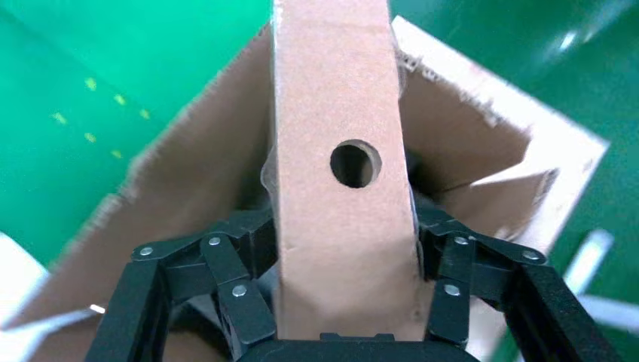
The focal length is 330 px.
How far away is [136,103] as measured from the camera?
0.524 metres

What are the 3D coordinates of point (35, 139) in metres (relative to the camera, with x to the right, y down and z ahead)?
(-0.459, -0.072, 0.523)

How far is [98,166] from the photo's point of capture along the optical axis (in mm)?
515

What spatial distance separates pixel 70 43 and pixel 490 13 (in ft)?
2.306

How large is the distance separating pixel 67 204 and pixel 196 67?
0.968 feet

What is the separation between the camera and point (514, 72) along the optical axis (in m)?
0.538

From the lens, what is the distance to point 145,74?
52.9 cm

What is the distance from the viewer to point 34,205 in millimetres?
511

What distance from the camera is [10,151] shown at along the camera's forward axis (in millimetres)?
522

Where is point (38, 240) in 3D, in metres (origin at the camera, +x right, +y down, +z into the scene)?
(-0.440, 0.087, 0.505)

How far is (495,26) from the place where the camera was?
54.5 cm

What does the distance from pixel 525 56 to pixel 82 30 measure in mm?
737

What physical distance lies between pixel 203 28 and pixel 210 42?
0.093ft

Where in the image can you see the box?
(336,225)

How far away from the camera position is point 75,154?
1.700ft
